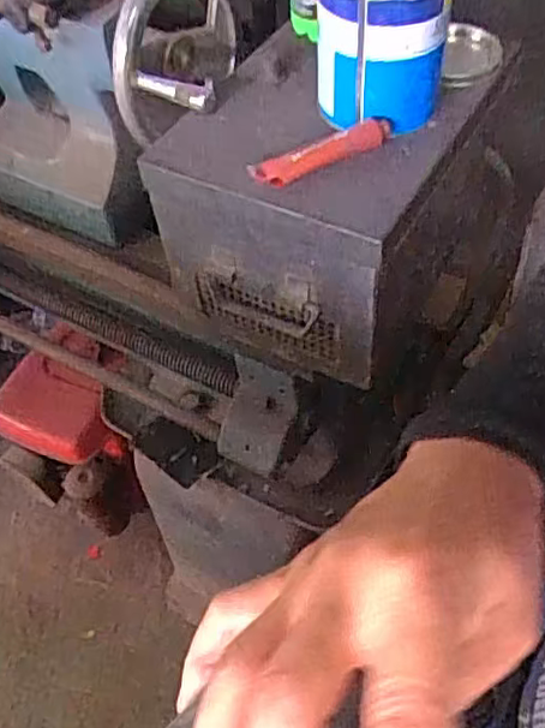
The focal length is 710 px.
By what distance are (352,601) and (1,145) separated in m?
0.880

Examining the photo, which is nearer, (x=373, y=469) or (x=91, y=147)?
(x=91, y=147)

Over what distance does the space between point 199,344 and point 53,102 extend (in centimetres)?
32.7

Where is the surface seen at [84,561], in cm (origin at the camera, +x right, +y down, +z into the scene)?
(-38.6, 40.8, 147.1)

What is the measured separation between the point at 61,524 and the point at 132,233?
2.777 feet

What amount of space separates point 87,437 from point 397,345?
1.958 ft

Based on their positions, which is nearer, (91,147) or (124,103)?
(124,103)

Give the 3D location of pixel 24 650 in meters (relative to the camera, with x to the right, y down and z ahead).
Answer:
(-0.461, 0.535, 1.329)

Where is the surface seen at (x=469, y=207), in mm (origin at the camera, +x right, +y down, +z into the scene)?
(231, -182, 828)

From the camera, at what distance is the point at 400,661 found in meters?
0.182

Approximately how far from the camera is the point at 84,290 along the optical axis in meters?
0.944

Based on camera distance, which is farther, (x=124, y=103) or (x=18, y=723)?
(x=18, y=723)

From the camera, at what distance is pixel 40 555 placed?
1460 mm

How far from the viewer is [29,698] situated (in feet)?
4.181

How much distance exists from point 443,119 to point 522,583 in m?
0.505

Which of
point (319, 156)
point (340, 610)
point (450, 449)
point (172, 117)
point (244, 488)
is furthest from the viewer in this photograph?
point (244, 488)

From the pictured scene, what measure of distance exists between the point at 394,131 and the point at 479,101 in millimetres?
119

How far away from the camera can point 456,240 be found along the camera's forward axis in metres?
0.873

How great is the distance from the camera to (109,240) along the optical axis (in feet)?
2.813

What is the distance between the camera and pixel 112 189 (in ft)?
2.563

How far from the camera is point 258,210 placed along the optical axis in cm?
57.6

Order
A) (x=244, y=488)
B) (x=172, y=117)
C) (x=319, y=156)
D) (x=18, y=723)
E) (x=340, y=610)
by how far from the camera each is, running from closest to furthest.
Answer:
(x=340, y=610) → (x=319, y=156) → (x=172, y=117) → (x=244, y=488) → (x=18, y=723)

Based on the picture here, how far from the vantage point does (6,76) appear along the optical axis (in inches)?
33.74
